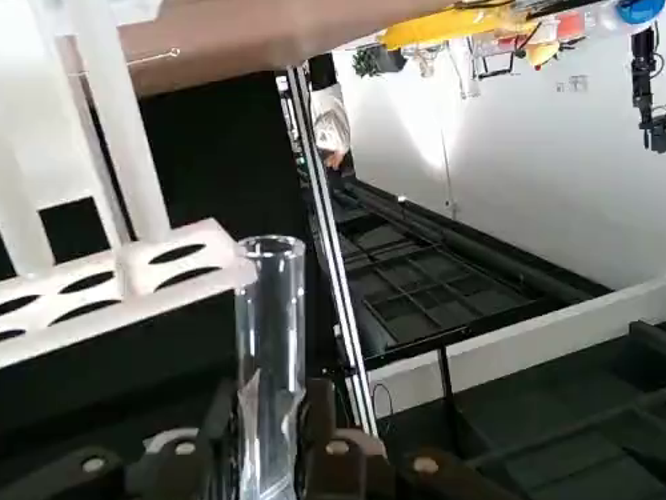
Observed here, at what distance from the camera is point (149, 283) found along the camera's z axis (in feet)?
0.502

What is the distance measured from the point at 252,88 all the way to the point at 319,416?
1.228 m

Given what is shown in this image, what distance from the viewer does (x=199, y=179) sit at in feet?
4.164

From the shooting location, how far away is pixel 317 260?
139.1 centimetres

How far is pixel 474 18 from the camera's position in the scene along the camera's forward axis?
667mm

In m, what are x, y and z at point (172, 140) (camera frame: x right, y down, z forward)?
(-0.390, -0.265, 1.230)

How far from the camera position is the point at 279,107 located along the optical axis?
1.284 m

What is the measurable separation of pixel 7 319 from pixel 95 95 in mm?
83

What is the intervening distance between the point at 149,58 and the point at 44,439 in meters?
1.298

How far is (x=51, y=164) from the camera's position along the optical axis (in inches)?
5.78

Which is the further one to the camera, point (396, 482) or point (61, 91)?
point (61, 91)

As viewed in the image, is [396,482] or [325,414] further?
[325,414]

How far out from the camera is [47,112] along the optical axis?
0.142 m

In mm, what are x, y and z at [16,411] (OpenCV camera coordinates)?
(-817, 417, 1291)

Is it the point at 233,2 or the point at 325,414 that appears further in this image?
the point at 233,2

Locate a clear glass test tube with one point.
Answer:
[269,350]

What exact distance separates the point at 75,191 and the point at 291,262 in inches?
2.86

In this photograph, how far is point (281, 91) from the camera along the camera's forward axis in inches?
50.51
